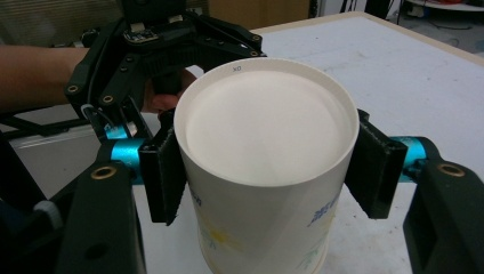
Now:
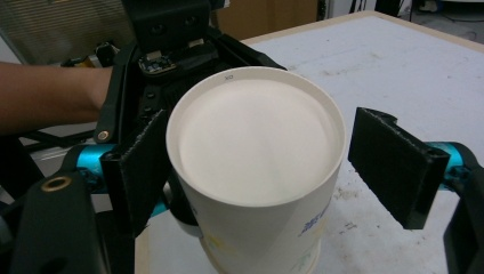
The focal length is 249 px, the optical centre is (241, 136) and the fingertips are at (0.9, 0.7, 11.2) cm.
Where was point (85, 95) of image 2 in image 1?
[66, 72]
